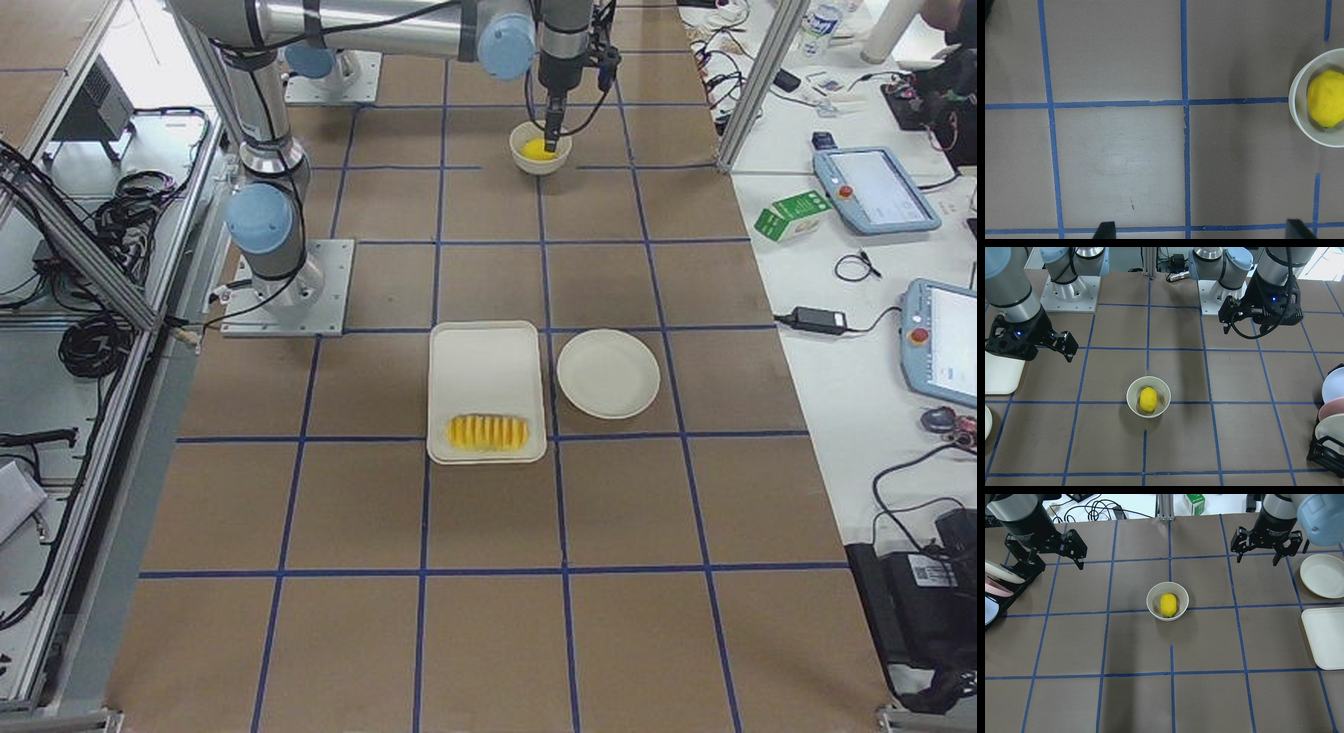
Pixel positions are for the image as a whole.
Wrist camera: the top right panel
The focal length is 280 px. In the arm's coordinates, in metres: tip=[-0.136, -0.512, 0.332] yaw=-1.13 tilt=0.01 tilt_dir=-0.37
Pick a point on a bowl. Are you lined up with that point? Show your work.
Bowl: at (1343, 139)
Where the gripper would land: (1184, 138)
Gap right in the image ≈ 0.256 m
Gap up in the image ≈ 0.001 m
Image right, in the arm's axes = (cos(yaw), sin(yaw)) = (cos(-1.13), sin(-1.13)) = (0.427, -0.904)
Image up, in the arm's axes = (-sin(yaw), cos(yaw)) = (0.904, 0.427)
Move = gap right × image right + gap up × image up = 0.256 × (0.427, -0.904) + 0.001 × (0.904, 0.427) = (0.110, -0.231) m
Goal = tip + move = (-0.136, -0.512) + (0.110, -0.231) = (-0.026, -0.743) m
Length of the move = √(0.110² + (-0.231)²) = 0.256 m
Lined up (within 0.02 m)? 0.256 ≥ 0.02, so no
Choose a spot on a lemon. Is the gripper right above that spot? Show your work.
Lemon: at (1329, 99)
Where the gripper would land: (1184, 138)
Gap right in the image ≈ 0.226 m
Gap up in the image ≈ 0.066 m
Image right, in the arm's axes = (cos(yaw), sin(yaw)) = (cos(-1.13), sin(-1.13)) = (0.427, -0.904)
Image up, in the arm's axes = (-sin(yaw), cos(yaw)) = (0.904, 0.427)
Move = gap right × image right + gap up × image up = 0.226 × (0.427, -0.904) + 0.066 × (0.904, 0.427) = (0.156, -0.176) m
Goal = tip + move = (-0.136, -0.512) + (0.156, -0.176) = (0.020, -0.688) m
Length of the move = √(0.156² + (-0.176)²) = 0.235 m
Lined up (within 0.02 m)? 0.235 ≥ 0.02, so no
